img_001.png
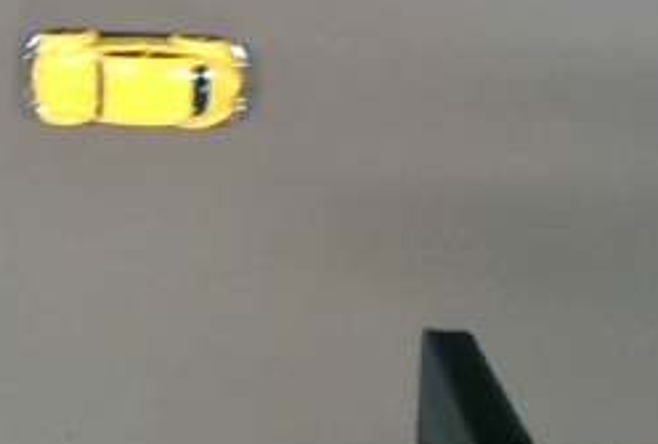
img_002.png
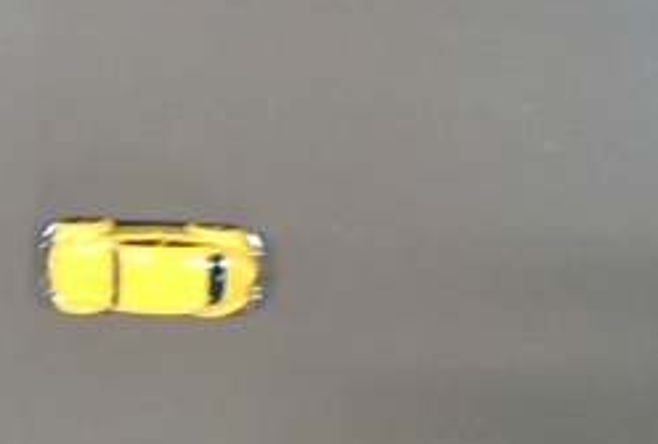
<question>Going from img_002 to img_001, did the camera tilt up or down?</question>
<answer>Down.</answer>
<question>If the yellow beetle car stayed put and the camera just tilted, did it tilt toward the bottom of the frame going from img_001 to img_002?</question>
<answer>No.</answer>
